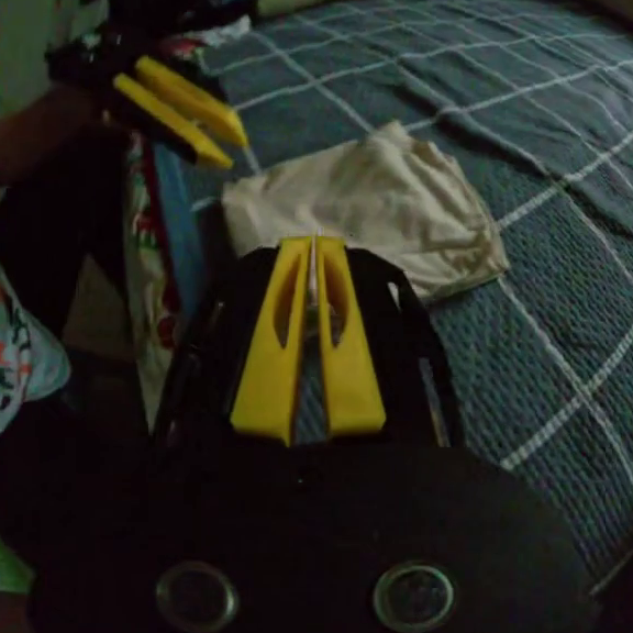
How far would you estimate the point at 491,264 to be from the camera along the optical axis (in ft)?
0.906

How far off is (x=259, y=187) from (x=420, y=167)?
0.650 feet

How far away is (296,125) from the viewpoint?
0.396 metres

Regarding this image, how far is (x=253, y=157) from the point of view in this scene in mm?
376

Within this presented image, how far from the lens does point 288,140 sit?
0.384 meters

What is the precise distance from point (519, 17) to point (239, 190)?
121.0cm

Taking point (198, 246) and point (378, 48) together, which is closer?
point (198, 246)

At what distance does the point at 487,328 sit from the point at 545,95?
20.50 inches

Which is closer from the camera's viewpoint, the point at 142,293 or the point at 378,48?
the point at 142,293

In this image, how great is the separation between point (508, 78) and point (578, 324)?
0.513m

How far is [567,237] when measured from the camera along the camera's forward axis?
292 mm

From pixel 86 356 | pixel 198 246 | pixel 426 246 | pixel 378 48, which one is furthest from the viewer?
pixel 86 356

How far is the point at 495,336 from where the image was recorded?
0.270m

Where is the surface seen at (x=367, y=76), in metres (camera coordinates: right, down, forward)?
(0.093, -0.431, 0.442)

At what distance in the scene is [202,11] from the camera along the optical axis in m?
0.473

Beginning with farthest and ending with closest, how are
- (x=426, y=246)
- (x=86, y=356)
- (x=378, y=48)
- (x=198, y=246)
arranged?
1. (x=86, y=356)
2. (x=378, y=48)
3. (x=198, y=246)
4. (x=426, y=246)

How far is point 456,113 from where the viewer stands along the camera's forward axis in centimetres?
37.9

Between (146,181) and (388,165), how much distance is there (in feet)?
1.141

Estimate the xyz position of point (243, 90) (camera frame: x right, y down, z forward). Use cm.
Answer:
(-14.2, -40.5, 45.4)

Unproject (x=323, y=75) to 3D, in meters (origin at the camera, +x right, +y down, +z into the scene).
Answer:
(0.010, -0.441, 0.454)

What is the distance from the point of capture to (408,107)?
1.305ft

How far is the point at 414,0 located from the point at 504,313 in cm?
116.0

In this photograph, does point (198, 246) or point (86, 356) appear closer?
point (198, 246)
